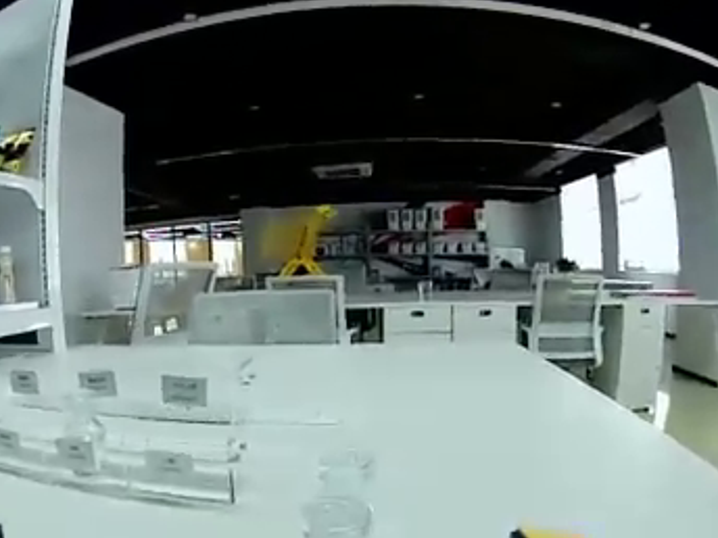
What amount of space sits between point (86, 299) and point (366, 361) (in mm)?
2741

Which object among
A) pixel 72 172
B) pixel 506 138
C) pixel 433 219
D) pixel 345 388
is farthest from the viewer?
pixel 433 219

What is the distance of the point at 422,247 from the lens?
5.723 meters

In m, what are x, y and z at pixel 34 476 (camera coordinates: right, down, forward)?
(-0.343, 0.223, 0.341)

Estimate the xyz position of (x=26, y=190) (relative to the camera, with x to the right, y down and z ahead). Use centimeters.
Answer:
(-92.0, -25.9, 97.9)

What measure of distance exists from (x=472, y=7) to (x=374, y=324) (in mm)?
2248

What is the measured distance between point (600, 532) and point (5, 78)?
1843 mm

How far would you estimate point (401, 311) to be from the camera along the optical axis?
8.299 feet

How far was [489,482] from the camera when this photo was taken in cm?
40.0

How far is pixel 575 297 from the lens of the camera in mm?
2476

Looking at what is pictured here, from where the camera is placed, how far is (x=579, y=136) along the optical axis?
15.870 ft

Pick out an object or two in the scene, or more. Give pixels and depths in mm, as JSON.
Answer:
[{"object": "rack", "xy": [109, 449], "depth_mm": 358}]

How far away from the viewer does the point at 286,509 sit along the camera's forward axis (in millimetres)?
349

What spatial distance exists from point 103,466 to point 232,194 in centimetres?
579.7

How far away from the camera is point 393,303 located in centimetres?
256.3

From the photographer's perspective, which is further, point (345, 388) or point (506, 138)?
point (506, 138)

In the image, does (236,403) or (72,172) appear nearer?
(236,403)

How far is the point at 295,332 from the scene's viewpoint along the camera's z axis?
4.197ft
